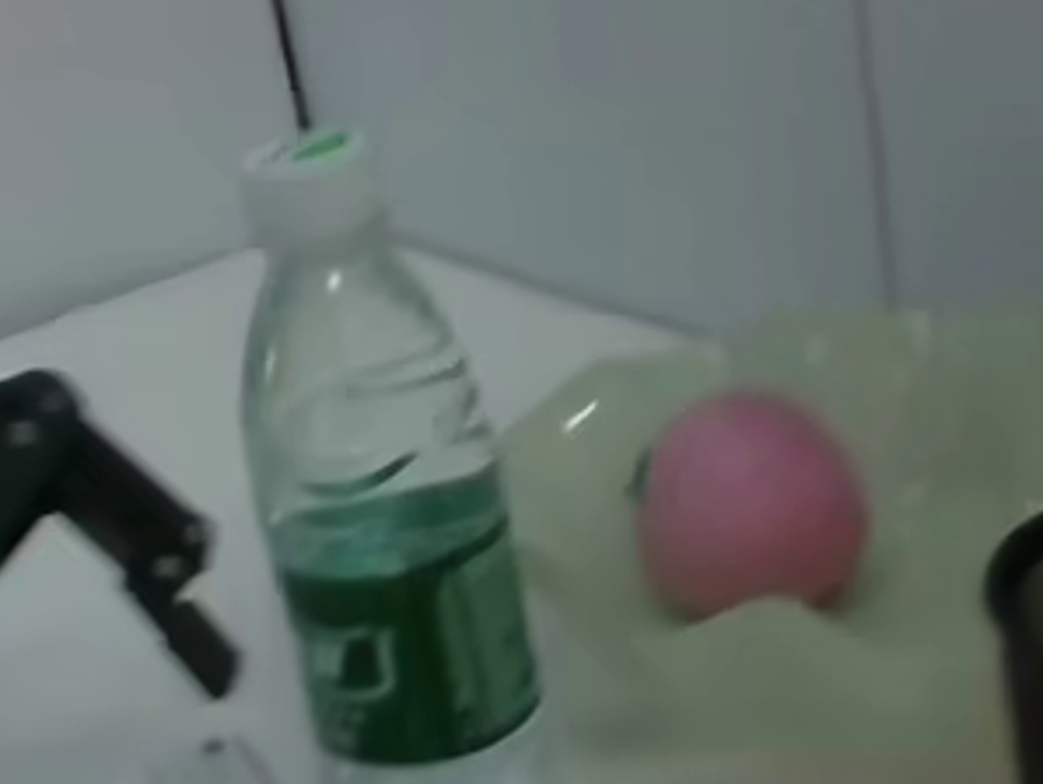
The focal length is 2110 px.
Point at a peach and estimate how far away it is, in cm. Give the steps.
Pixel: (754, 502)
Endpoints: (637, 511), (864, 490)
Apparent size = √((864 - 637)² + (511 - 490)²) = 228 px
True size ≈ 6.2 cm
Distance = focal length × true size / apparent size = 2110 × 6.2 / 228 = 57.4 cm
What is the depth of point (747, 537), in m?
0.574
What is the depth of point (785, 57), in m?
0.703
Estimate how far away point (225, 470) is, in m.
0.793
